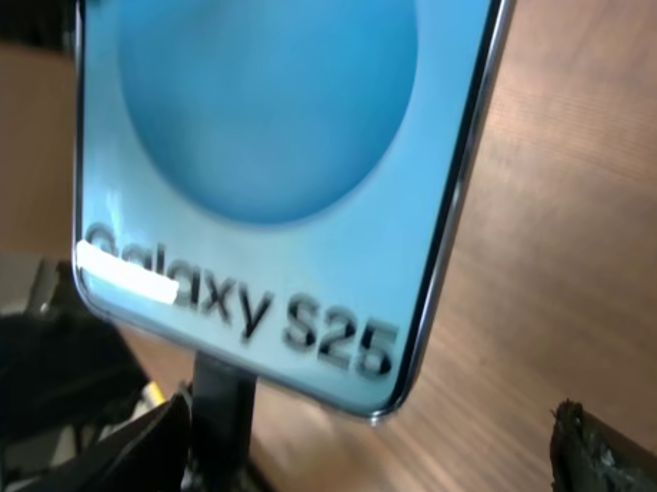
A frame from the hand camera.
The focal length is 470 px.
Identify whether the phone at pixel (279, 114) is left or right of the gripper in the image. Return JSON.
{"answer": "left"}
